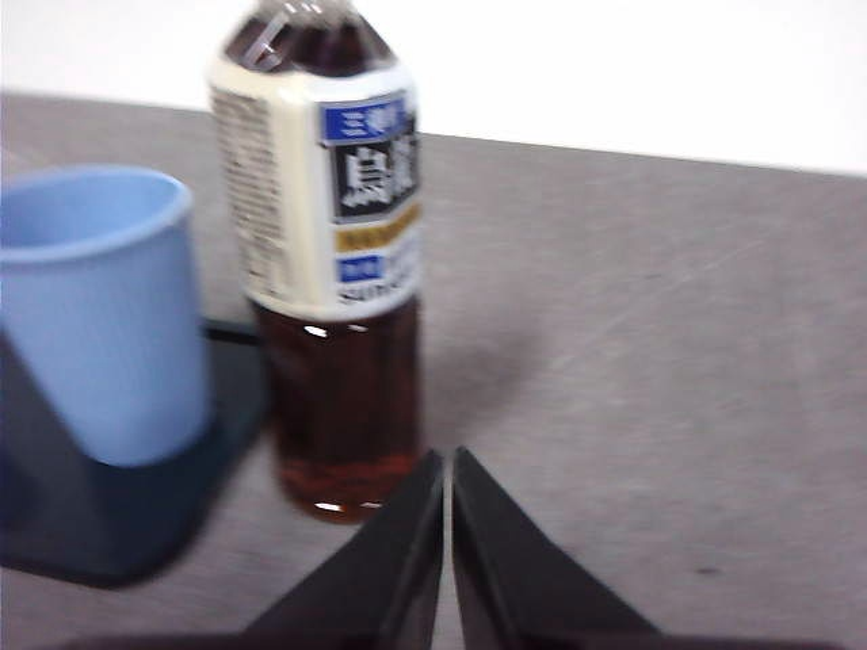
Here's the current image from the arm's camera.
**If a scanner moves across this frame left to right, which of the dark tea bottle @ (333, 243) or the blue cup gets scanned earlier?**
the blue cup

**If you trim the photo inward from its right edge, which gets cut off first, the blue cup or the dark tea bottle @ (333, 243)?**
the dark tea bottle

